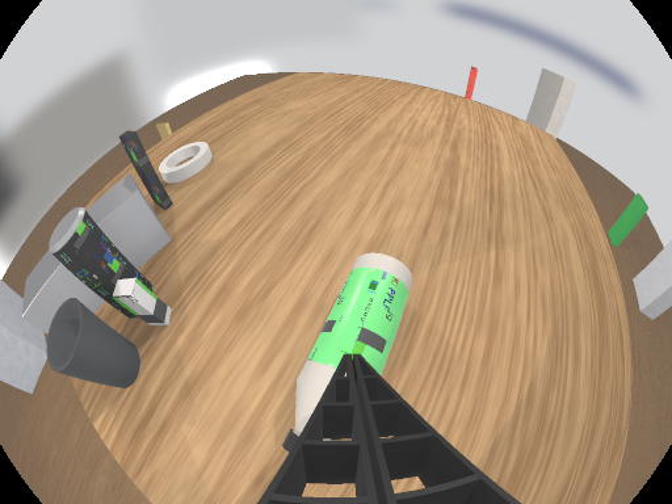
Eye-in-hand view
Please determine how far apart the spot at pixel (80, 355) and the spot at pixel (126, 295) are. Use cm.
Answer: 7.0 centimetres
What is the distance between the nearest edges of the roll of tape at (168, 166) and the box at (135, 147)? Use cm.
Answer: 3.9 centimetres
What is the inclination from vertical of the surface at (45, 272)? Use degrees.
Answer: 89°
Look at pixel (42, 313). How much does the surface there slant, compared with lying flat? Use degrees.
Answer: 90°
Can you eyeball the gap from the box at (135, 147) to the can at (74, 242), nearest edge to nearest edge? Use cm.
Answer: 13.2 centimetres
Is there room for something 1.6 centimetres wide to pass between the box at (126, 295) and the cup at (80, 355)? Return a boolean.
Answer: true
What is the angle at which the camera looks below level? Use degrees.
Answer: 53°
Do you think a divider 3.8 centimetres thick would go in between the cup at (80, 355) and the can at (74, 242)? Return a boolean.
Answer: false
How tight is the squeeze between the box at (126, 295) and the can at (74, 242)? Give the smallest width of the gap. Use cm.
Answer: 0.6 centimetres
